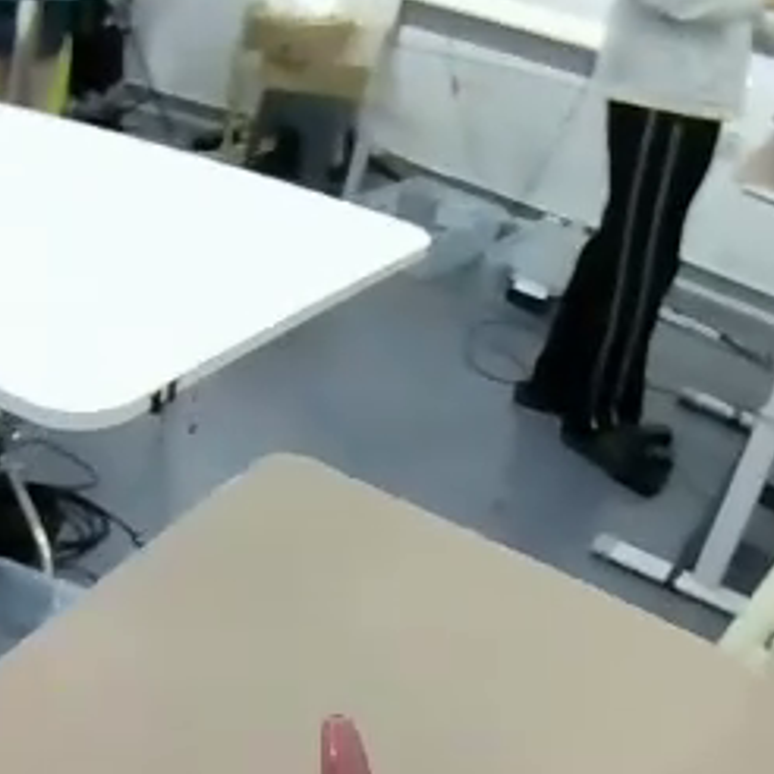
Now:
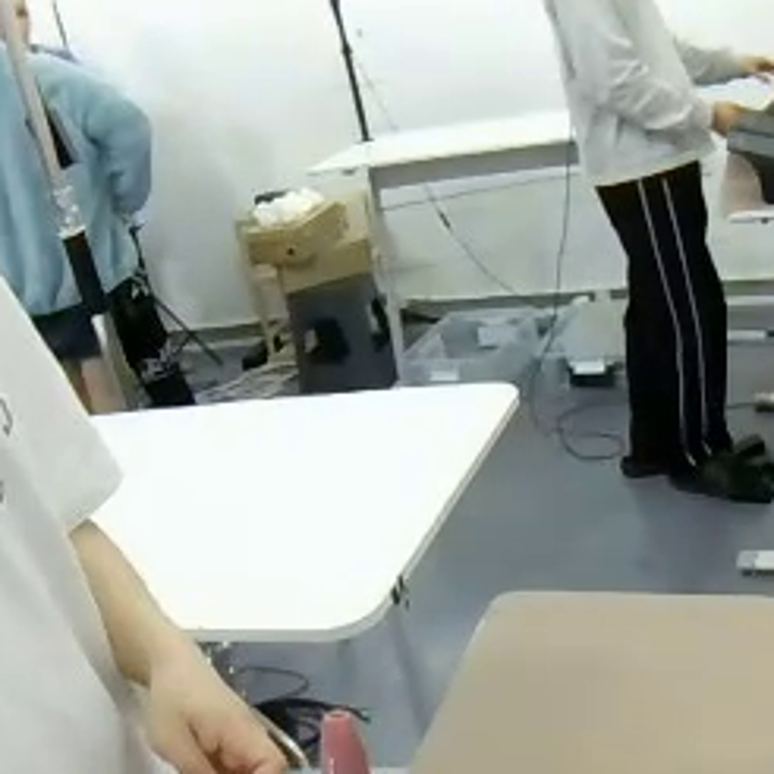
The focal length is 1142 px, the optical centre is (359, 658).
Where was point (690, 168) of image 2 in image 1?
[710, 124]
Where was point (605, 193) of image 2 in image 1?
[613, 110]
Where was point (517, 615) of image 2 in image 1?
[288, 481]
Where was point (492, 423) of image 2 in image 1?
[374, 266]
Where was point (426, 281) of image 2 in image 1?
[408, 138]
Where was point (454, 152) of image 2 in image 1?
[492, 17]
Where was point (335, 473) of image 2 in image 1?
[173, 240]
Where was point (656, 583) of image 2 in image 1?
[500, 525]
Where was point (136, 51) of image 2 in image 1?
out of view
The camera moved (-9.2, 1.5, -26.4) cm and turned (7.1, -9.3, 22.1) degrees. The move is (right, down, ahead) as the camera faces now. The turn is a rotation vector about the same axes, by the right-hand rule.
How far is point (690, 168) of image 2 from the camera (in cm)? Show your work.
Match in image 1: (710, 124)
Lens distortion: too large to triangulate
Depth by eye ≈ 240.3 cm
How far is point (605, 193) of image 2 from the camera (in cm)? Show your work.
Match in image 1: (613, 110)
Lens distortion: too large to triangulate
Depth by eye ≈ 249.0 cm
